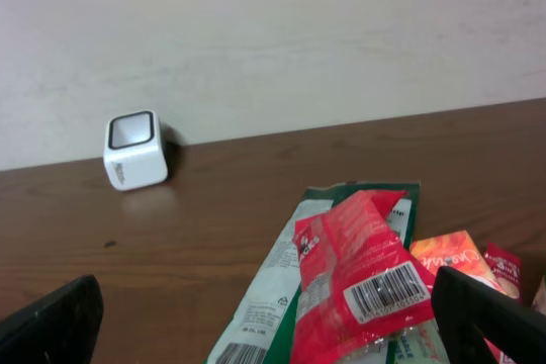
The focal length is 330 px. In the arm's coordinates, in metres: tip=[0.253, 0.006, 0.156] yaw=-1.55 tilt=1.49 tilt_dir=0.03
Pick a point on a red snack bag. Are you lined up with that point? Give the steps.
Red snack bag: pixel (368, 283)
Going straight down, the gripper lands: below the picture
Gap right in the picture ≈ 0.049 m
Gap up in the picture ≈ 0.070 m
Picture right, in the arm's axes = (cos(yaw), sin(yaw)) = (cos(-1.55), sin(-1.55)) = (0.021, -1.000)
Picture up, in the arm's axes = (-sin(yaw), cos(yaw)) = (1.000, 0.021)
Move = gap right × picture right + gap up × picture up = 0.049 × (0.021, -1.000) + 0.070 × (1.000, 0.021) = (0.071, -0.048) m
Target = tip + move = (0.253, 0.006) + (0.071, -0.048) = (0.324, -0.042) m
Distance to move = √(0.071² + (-0.048)²) = 0.086 m
Lined up (within 0.02 m)? 0.086 ≥ 0.02, so no
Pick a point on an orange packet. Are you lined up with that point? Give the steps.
Orange packet: pixel (449, 249)
Going straight down, the gripper lands: below the picture
Gap right in the picture ≈ 0.134 m
Gap up in the picture ≈ 0.142 m
Picture right, in the arm's axes = (cos(yaw), sin(yaw)) = (cos(-1.55), sin(-1.55)) = (0.021, -1.000)
Picture up, in the arm's axes = (-sin(yaw), cos(yaw)) = (1.000, 0.021)
Move = gap right × picture right + gap up × picture up = 0.134 × (0.021, -1.000) + 0.142 × (1.000, 0.021) = (0.145, -0.131) m
Target = tip + move = (0.253, 0.006) + (0.145, -0.131) = (0.398, -0.125) m
Distance to move = √(0.145² + (-0.131)²) = 0.195 m
Lined up (within 0.02 m)? 0.195 ≥ 0.02, so no
